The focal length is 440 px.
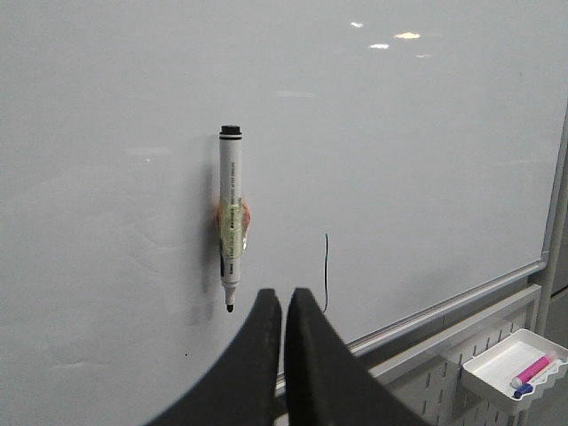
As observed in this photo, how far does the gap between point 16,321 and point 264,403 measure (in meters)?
0.250

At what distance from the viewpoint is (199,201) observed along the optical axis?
0.314 m

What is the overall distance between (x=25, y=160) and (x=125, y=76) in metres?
0.074

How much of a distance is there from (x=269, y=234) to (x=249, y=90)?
116mm

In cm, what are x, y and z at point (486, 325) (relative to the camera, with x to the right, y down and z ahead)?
(29.5, 18.9, 64.4)

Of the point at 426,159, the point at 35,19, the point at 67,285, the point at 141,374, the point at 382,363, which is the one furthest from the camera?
the point at 382,363

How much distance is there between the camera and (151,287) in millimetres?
305

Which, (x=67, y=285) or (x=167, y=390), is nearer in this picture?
(x=67, y=285)

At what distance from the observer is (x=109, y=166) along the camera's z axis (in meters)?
0.272

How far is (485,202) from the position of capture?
1.873ft

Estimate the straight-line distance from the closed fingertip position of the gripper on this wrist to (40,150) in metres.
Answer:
0.198

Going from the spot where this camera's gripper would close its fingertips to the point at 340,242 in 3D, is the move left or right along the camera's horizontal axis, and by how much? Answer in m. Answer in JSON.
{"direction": "right", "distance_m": 0.053}

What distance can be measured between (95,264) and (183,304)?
0.241 feet

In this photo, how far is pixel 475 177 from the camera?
541mm

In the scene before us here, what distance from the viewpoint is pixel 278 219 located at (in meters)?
0.362

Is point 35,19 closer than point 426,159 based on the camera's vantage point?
Yes

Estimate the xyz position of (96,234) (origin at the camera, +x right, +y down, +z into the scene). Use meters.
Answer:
(-0.118, 0.025, 0.275)

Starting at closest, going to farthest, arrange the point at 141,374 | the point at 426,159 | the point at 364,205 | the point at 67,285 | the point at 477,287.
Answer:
the point at 67,285, the point at 141,374, the point at 364,205, the point at 426,159, the point at 477,287

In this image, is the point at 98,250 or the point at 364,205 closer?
the point at 98,250

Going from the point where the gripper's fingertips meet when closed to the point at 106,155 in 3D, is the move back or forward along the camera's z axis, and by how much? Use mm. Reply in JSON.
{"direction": "forward", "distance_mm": 153}

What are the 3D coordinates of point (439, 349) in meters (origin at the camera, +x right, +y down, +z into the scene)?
(0.198, 0.196, 0.563)

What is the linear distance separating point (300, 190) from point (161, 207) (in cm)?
12.2

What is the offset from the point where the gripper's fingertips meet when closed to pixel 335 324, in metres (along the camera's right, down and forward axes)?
(0.051, 0.095, 0.319)

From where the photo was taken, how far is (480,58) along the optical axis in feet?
1.630

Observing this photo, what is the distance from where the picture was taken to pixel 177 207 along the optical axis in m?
0.304

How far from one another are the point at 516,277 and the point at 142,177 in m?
0.604

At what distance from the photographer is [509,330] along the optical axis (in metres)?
0.725
